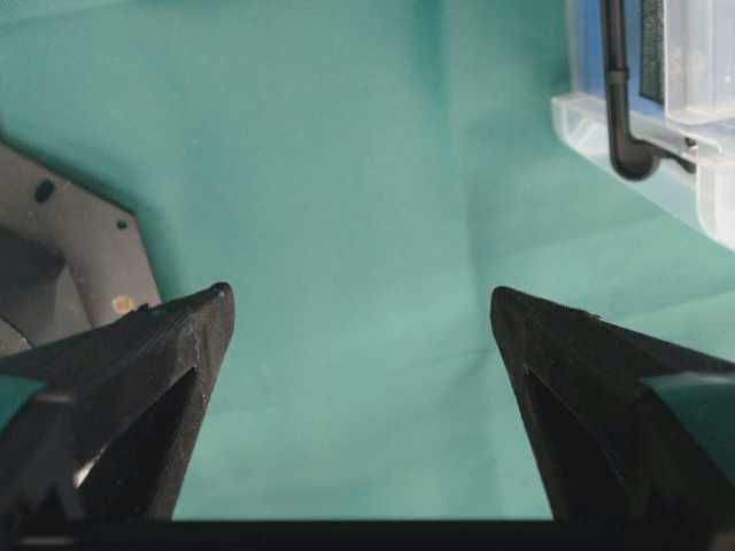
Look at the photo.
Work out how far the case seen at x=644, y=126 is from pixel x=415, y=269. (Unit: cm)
I get 16.2 cm.
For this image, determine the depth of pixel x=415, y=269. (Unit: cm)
It's roughly 43.9 cm from the lens.
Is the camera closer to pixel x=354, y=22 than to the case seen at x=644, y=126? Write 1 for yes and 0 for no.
0
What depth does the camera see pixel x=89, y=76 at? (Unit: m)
Close to 0.364 m.
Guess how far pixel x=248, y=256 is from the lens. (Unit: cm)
41.7 cm, roughly.
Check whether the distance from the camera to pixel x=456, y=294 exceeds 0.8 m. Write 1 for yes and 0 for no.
0
